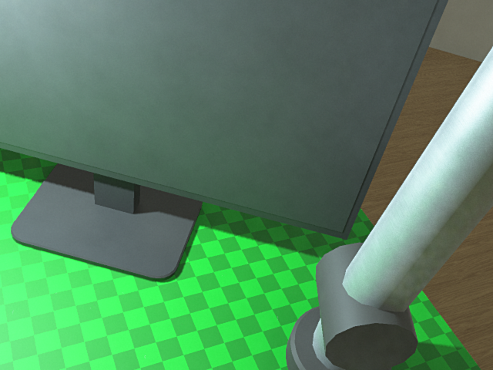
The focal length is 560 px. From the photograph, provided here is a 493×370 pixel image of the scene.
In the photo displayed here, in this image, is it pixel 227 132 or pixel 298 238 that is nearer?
pixel 227 132

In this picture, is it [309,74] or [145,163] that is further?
[145,163]

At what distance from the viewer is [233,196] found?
682 mm

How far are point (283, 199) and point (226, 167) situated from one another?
0.258 ft

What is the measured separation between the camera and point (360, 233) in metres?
0.811

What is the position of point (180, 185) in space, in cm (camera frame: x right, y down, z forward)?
(-8.1, 0.0, 68.7)

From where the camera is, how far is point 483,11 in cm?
251.7

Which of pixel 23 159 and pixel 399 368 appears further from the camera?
pixel 23 159

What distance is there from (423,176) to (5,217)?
1.778ft

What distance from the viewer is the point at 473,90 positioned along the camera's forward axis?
1.297 feet

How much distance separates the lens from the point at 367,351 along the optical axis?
54.2 centimetres

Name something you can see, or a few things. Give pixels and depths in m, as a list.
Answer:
- monitor (199, 115): 0.612 m

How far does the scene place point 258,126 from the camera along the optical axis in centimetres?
60.5

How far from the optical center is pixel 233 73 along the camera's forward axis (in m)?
0.569

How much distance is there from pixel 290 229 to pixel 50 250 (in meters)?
0.323

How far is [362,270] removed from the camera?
0.517 metres

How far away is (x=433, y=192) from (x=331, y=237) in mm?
369

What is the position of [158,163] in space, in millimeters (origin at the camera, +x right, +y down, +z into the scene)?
(-106, -26, 672)
